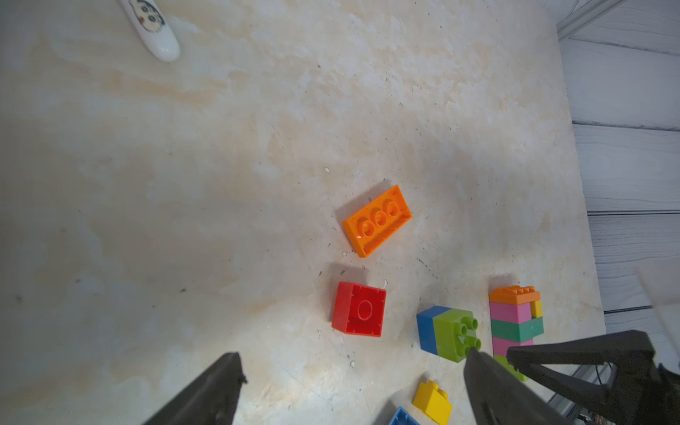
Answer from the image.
Q: Does the TCP fall short of the orange long brick near (375,219) after 70 millimetres along its heading? (yes/no)
A: yes
Q: Can you see if the orange long brick near (375,219) is left of the fingertips? (yes/no)
A: no
